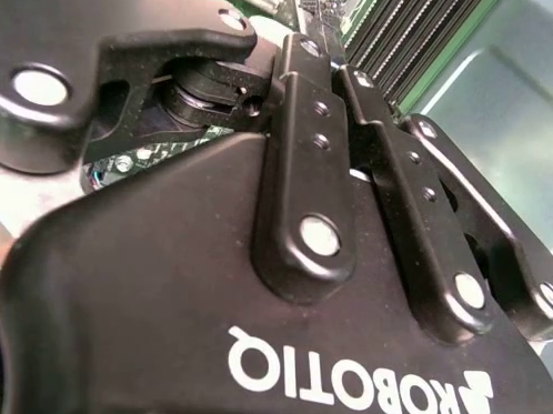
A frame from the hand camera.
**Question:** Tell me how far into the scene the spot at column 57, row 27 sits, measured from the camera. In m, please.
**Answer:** 0.086 m

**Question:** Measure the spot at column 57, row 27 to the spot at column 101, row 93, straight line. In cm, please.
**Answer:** 2.1 cm

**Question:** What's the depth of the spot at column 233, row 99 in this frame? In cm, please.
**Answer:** 12.5 cm

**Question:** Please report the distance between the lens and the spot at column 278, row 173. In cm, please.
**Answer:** 8.1 cm

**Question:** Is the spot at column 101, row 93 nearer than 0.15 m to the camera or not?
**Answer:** yes

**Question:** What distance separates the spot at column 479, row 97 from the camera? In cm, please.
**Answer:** 17.7 cm

